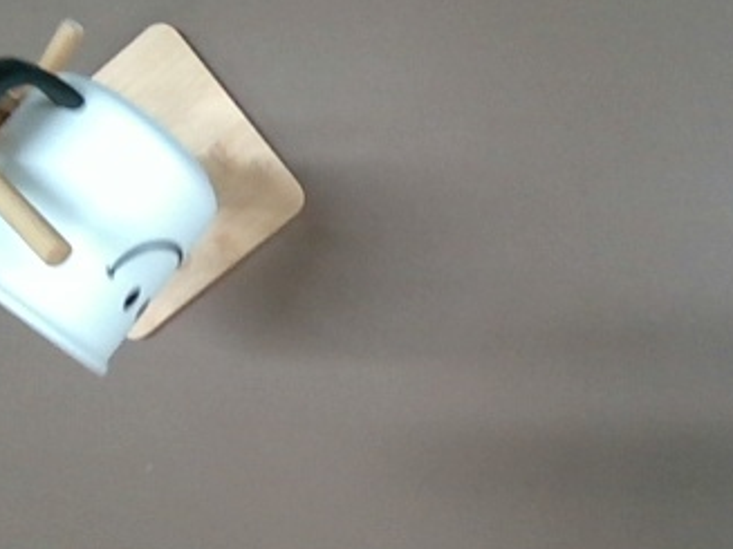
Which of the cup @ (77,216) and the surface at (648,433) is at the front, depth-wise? the cup @ (77,216)
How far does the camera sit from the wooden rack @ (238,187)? 59.1 centimetres
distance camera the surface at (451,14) 59.6 centimetres
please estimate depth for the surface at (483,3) 59.5 centimetres
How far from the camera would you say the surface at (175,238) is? 34.3 centimetres
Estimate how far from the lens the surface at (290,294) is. 60.0 centimetres
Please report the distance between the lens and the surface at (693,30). 58.9 centimetres
